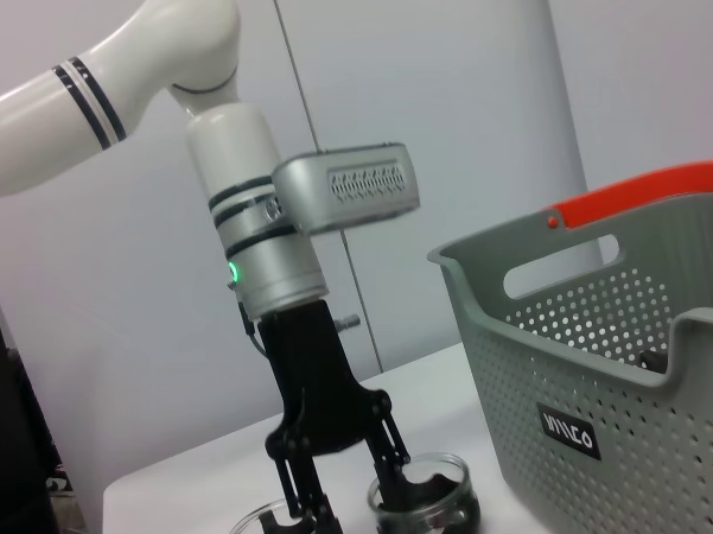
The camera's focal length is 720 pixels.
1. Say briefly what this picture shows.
A robot arm is working over clear glass containers on a white table beside a plastic basket.
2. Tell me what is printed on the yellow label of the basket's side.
The label is black, with white lettering.
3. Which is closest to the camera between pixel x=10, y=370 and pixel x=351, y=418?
Pixel x=351, y=418
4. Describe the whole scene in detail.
A white robot arm with dark bands and a black gripper reaches down toward clear glass containers on a white table. To the right stands a grey-green perforated plastic basket with a red handle and a small dark label. Plain pale panels form the background.
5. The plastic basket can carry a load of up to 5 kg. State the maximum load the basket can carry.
The basket can carry up to 5 kg.
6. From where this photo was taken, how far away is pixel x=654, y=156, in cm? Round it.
77cm
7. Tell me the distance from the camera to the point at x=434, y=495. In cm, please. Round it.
51cm
